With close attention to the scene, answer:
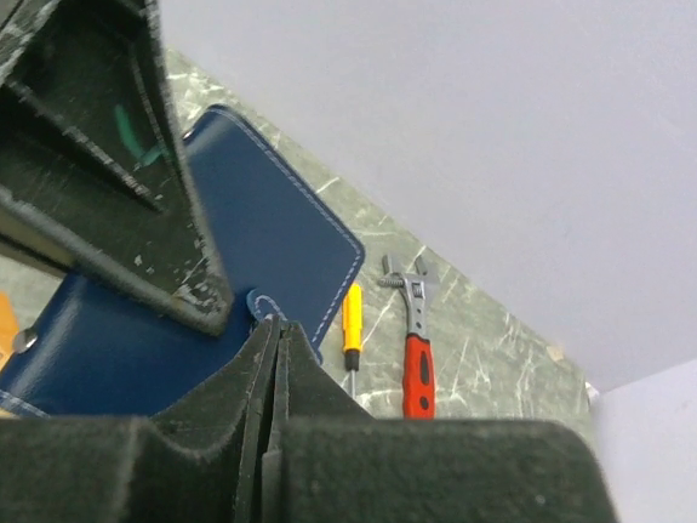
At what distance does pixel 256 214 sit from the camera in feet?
0.54

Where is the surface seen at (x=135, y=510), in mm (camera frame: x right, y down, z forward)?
(-14, 16, 33)

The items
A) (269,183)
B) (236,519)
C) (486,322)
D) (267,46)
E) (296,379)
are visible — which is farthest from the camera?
(486,322)

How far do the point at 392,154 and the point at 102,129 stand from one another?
1.749 feet

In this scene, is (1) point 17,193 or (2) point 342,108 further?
(2) point 342,108

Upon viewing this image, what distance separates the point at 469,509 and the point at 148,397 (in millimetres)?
120

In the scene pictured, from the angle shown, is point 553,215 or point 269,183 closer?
point 269,183

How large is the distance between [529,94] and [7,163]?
0.54m

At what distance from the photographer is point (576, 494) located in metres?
0.03

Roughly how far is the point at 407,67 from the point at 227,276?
471 mm

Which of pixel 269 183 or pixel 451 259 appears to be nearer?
pixel 269 183

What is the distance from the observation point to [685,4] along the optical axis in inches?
18.75

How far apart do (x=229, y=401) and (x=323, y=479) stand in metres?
0.06

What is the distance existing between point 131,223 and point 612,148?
56.8cm

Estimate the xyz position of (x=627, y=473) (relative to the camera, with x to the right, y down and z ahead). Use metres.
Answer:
(0.366, 0.281, 0.725)

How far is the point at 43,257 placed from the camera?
13.3 centimetres

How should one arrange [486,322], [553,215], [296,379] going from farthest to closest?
[486,322] → [553,215] → [296,379]

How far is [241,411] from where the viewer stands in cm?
8.0

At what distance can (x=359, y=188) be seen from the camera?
0.68 m

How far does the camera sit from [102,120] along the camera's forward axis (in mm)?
127

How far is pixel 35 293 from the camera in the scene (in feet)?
1.17

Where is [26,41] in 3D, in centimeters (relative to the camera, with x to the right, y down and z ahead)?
(-6.8, -4.6, 10.5)

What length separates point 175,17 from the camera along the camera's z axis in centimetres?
57.8
